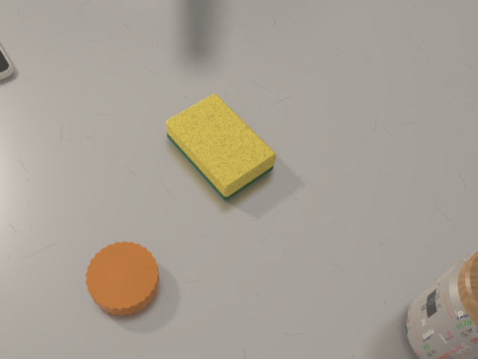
depth order the sponge @ x=220, y=146 vs the cap @ x=122, y=278 - farther:
The sponge.
measured depth of the surface at x=462, y=313:
329mm.
farther one between the surface at x=262, y=81 and the surface at x=399, y=304:
The surface at x=262, y=81.
the surface at x=458, y=319 depth from viewpoint:
331mm.
3D distance between the sponge @ x=220, y=146 and the cap @ x=122, y=278:
147mm.
viewer distance to the surface at x=471, y=247:
458mm.
